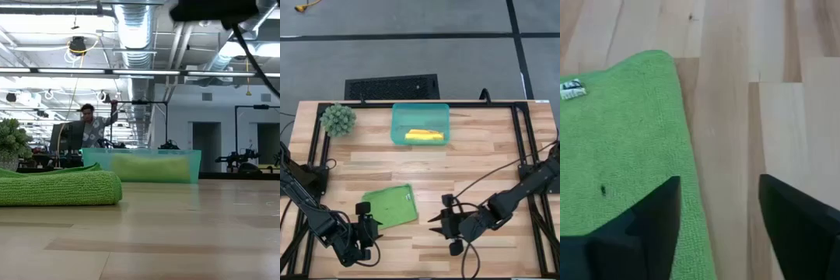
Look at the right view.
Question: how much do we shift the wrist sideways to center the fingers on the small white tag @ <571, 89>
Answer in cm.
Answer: Left 11.6 centimetres.

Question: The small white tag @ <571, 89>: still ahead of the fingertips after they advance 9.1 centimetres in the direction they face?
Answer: Yes.

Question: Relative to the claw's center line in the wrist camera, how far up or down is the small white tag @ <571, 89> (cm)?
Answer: Up 2.5 centimetres.

